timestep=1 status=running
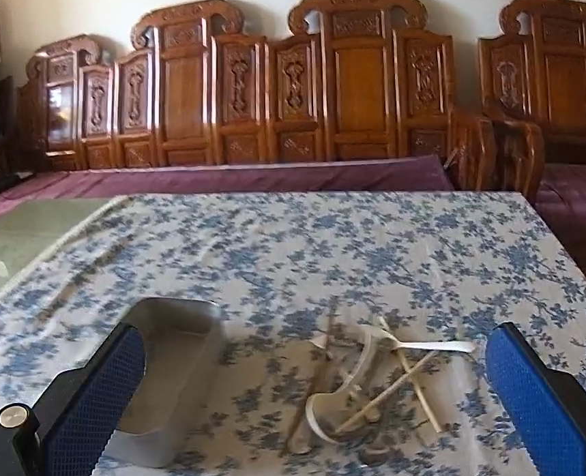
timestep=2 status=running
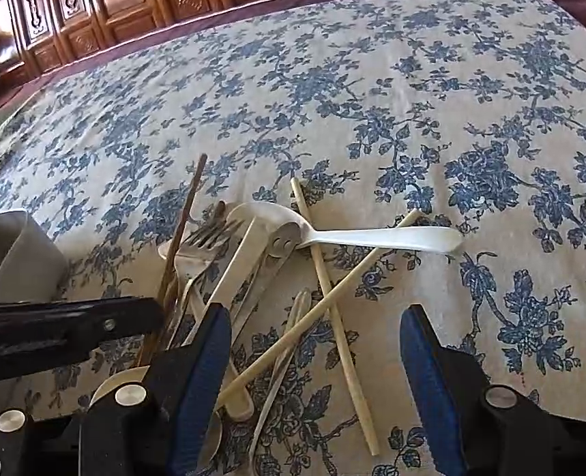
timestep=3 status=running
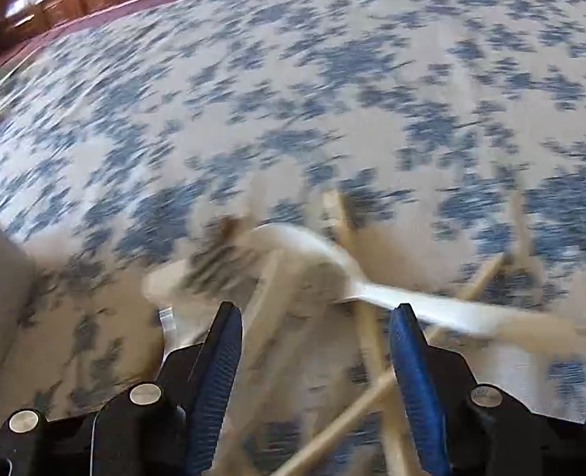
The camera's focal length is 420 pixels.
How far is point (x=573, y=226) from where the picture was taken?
approximately 6.9 in

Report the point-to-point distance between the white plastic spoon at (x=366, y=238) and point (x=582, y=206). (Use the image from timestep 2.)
approximately 5.4 in

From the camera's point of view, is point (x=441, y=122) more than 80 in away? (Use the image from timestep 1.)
no

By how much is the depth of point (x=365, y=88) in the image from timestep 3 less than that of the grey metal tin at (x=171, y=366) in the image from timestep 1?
7.4 in

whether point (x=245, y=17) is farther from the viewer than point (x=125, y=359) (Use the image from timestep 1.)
yes

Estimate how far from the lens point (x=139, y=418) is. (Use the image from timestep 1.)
approximately 15.7 in

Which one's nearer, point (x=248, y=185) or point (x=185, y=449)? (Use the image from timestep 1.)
point (x=185, y=449)

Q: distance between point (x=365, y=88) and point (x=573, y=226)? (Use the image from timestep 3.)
approximately 6.9 in

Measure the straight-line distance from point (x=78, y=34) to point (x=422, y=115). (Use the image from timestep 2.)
approximately 60.7 in

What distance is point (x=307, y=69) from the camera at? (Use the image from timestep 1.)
approximately 58.7 in

